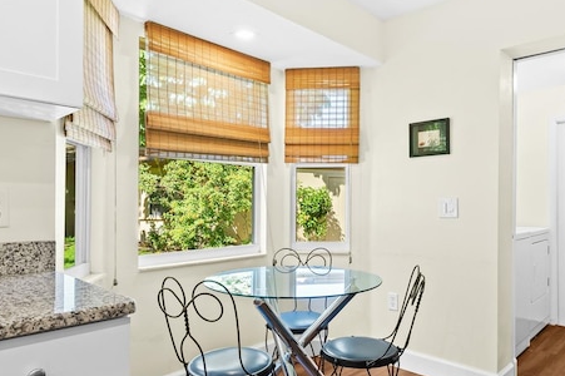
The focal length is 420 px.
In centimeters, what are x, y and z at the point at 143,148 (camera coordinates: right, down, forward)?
(-80, -22, 258)

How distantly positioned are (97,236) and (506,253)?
2.44 meters

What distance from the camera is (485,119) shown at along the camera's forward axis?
2.57m

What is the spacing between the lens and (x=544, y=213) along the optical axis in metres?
3.97

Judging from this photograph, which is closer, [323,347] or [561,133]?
[323,347]

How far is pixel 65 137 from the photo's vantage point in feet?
6.60

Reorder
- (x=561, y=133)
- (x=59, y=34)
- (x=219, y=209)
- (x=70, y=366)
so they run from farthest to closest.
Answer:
1. (x=561, y=133)
2. (x=219, y=209)
3. (x=59, y=34)
4. (x=70, y=366)

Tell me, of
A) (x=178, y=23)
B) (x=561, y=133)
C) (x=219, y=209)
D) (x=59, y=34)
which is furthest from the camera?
(x=561, y=133)

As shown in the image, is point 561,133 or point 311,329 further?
point 561,133

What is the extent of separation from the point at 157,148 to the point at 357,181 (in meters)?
1.49

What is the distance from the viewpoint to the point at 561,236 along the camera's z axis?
3.87 meters

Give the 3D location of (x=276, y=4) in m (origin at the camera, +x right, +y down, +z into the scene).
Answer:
(-0.03, -1.01, 2.40)

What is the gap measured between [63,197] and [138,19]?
1.10m

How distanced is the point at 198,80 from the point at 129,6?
570 millimetres

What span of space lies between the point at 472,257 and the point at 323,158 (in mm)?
1278

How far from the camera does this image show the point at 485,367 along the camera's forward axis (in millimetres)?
2516

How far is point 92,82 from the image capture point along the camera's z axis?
6.72 feet

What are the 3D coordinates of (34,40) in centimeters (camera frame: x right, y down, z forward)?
(-71, -42, 133)

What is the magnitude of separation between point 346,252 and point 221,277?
1243 mm

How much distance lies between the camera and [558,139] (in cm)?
392

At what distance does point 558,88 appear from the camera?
3.92 m

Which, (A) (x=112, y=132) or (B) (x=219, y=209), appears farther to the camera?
(B) (x=219, y=209)

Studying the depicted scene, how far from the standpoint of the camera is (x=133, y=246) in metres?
2.48
